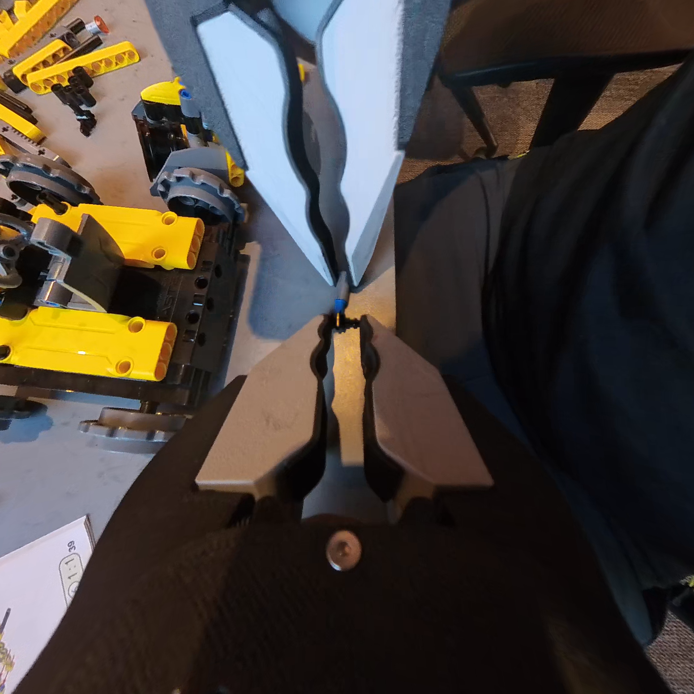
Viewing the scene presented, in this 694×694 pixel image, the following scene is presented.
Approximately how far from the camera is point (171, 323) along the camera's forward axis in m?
0.117

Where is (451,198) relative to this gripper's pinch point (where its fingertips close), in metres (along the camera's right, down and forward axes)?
(0.100, -0.126, 0.125)

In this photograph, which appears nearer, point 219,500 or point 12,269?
point 219,500

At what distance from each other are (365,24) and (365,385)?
122mm

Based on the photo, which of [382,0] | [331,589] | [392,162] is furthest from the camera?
[392,162]

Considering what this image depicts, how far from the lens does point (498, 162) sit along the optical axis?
0.293 metres

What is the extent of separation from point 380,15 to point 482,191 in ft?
0.754

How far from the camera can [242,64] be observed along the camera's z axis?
0.312ft

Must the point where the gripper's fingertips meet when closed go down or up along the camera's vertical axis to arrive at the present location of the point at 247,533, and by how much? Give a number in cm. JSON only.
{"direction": "down", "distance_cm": 4.8}

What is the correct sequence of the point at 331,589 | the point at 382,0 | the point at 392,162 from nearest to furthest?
the point at 331,589, the point at 382,0, the point at 392,162

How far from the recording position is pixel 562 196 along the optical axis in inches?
7.86

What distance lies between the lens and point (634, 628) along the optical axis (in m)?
0.226

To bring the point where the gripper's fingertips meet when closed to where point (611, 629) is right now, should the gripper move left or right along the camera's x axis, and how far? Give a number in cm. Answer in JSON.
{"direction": "right", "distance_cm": 4.1}

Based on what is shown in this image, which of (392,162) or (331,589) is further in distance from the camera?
(392,162)

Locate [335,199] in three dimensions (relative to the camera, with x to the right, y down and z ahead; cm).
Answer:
(-0.7, -8.7, 17.2)

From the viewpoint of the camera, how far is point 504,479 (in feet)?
0.213

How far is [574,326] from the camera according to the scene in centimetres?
17.2

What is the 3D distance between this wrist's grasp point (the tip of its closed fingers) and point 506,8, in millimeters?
324

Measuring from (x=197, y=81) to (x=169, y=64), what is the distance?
6.26 inches

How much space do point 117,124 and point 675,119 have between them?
0.314m

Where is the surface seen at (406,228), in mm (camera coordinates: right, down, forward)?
(57, -114, 280)

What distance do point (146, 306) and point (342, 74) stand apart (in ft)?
0.372

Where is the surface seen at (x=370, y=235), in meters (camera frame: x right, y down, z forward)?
(0.010, -0.049, 0.129)

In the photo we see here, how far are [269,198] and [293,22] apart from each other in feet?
0.190

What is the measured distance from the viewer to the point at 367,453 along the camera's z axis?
0.251 ft

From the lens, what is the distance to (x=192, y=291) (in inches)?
4.96

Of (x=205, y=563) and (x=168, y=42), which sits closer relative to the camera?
(x=205, y=563)
